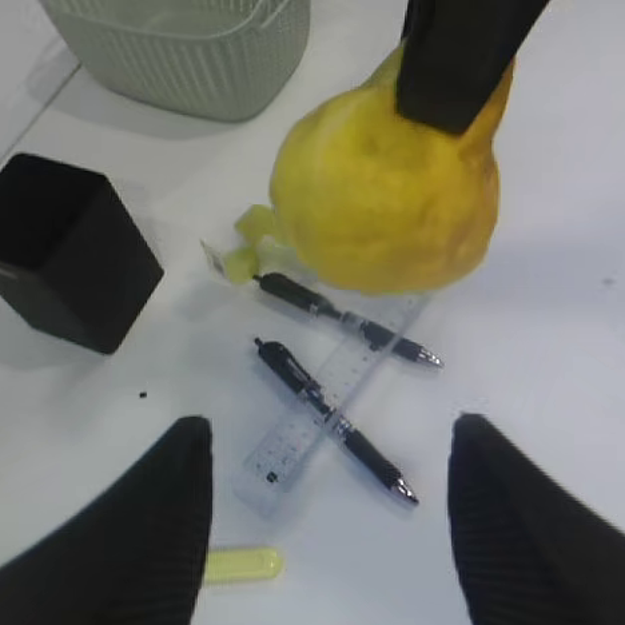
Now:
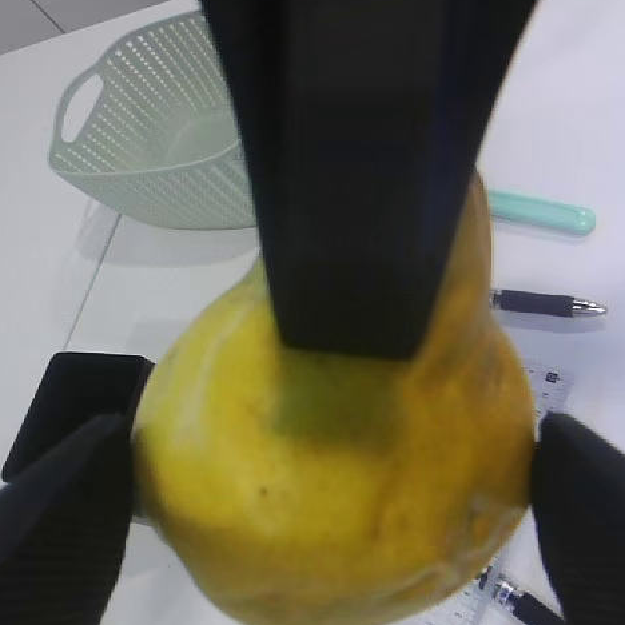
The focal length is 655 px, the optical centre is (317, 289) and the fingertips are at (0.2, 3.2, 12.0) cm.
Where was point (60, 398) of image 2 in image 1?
[19, 191]
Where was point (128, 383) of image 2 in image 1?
[89, 193]
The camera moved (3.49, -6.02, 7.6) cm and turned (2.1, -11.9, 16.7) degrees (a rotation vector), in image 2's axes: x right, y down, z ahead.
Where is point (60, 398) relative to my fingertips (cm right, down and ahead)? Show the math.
Match in image 1: (19, 191)
Lens distortion: small
Corrected for the turn = (19, 191) rotated by (-2.1, 11.9, -16.7) degrees = (159, 285)
Parallax in y = 285 - 398 = -113 px
Pixels from centre = 285 - 289 = -4 px
Depth = (focal length * move down - pixels from centre * move ahead) / parallax = (655 * (-6.02) - (-4) * 7.6) / (-113) = (-3943.1 - (-30.4)) / (-113) = -3912.7 / (-113) = 34.6 cm
Right of the camera = (x - centre x) * depth / focal length = (60 - 317) * 34.6 / 655 = -13.6 cm
Down from the camera = (y - centre y) * depth / focal length = (398 - 289) * 34.6 / 655 = 5.8 cm
Offset = (right, down, depth) - fingertips = (-13.6, 5.8, 34.6) - (0.2, 3.2, 12.0) = (-13.8, 2.6, 22.6) cm
Between the fingers? no
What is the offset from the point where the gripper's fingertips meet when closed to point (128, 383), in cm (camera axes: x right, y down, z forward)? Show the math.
Match in image 1: (89, 193)
Lens distortion: small
Corrected for the turn = (89, 193) rotated by (-2.1, 11.9, -16.7) degrees = (219, 268)
Parallax in y = 268 - 383 = -115 px
Pixels from centre = 268 - 289 = -21 px
Depth = (focal length * move down - pixels from centre * move ahead) / parallax = (655 * (-6.02) - (-21) * 7.6) / (-115) = (-3943.1 - (-159.6)) / (-115) = -3783.5 / (-115) = 32.9 cm
Right of the camera = (x - centre x) * depth / focal length = (128 - 317) * 32.9 / 655 = -9.5 cm
Down from the camera = (y - centre y) * depth / focal length = (383 - 289) * 32.9 / 655 = 4.7 cm
Offset = (right, down, depth) - fingertips = (-9.5, 4.7, 32.9) - (0.2, 3.2, 12.0) = (-9.7, 1.5, 20.9) cm
Between the fingers? no
